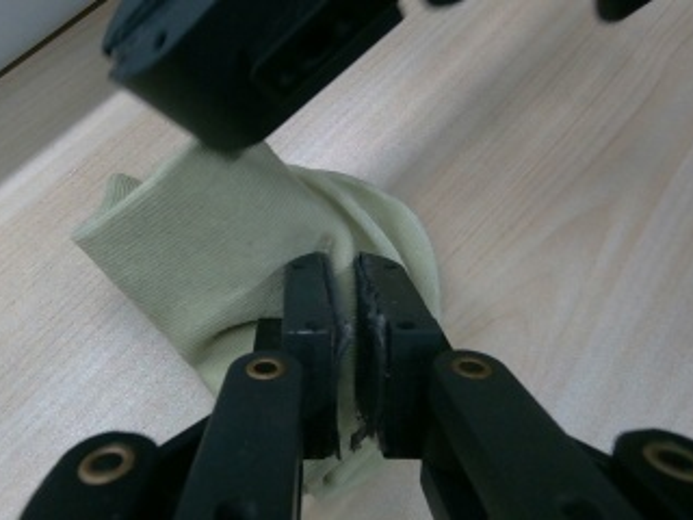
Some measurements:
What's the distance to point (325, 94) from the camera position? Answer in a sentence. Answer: The camera is separated from point (325, 94) by 158 mm.
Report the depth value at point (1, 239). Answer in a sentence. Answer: The z-distance from the camera to point (1, 239) is 128 mm.
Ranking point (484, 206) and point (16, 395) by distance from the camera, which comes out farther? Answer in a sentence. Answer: Given point (484, 206) and point (16, 395), the farther one from the lens is point (484, 206).
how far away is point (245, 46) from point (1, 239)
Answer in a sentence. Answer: A straight line from point (1, 239) to point (245, 46) would be 109 mm long.
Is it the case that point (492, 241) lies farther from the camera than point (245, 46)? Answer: Yes.
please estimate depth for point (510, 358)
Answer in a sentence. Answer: Point (510, 358) lies at roughly 135 mm from the camera.
